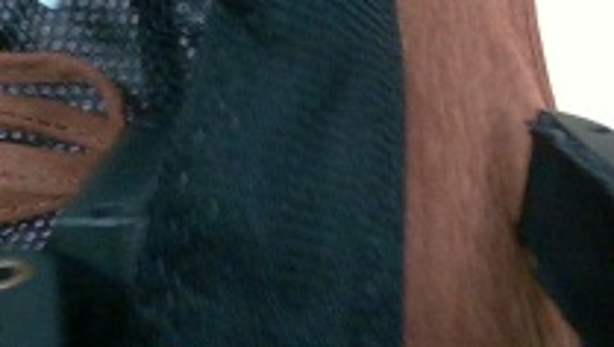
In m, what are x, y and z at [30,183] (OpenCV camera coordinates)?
(-0.045, 0.002, 0.104)

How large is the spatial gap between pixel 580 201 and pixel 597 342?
0.018 metres

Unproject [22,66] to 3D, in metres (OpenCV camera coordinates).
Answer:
(-0.050, -0.019, 0.109)

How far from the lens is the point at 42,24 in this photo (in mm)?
119

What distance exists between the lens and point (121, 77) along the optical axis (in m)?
0.120

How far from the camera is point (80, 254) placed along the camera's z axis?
2.77 inches

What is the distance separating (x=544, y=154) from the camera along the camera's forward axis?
9.5 centimetres

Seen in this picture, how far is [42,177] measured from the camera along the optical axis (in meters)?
0.105

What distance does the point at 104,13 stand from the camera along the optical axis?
121 millimetres

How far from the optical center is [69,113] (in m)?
0.111

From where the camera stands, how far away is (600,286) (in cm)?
8.1

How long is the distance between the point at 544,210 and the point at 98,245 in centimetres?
6.3

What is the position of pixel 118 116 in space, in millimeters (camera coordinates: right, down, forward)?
(-34, -10, 114)

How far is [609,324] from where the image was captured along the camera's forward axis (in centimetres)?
7.9
